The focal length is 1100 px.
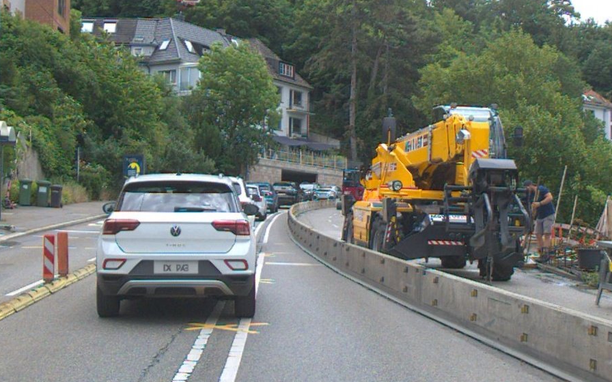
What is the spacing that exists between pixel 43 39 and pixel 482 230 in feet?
165

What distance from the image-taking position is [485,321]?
11.4 metres

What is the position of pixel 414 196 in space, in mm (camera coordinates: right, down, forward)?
(1924, 101, 19574)

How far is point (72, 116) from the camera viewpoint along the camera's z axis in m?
58.2

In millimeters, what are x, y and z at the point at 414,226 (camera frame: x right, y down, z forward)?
(1806, 566, 18406)

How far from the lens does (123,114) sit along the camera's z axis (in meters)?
66.1

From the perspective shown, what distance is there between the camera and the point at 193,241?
11.3 meters

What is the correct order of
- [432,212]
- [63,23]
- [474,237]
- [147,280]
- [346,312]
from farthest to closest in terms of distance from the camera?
[63,23] → [432,212] → [474,237] → [346,312] → [147,280]

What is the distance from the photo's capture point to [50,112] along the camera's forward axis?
58.0 meters

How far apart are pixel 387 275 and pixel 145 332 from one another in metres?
5.69

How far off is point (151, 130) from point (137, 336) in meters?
58.4

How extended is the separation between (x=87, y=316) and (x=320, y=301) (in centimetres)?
328

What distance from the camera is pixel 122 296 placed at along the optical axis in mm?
11286

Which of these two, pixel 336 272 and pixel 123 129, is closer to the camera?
pixel 336 272

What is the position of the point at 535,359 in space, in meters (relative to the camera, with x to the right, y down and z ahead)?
(2.02, 1.41, 9.75)

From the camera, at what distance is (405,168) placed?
69.1 feet

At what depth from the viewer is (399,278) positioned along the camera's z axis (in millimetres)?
15157

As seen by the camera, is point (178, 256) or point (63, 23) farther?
point (63, 23)

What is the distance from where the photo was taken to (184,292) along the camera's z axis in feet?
37.4

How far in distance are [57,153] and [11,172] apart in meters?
14.8

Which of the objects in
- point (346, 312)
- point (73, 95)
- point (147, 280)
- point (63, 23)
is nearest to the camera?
point (147, 280)

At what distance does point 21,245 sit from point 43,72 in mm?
37786

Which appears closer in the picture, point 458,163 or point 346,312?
point 346,312
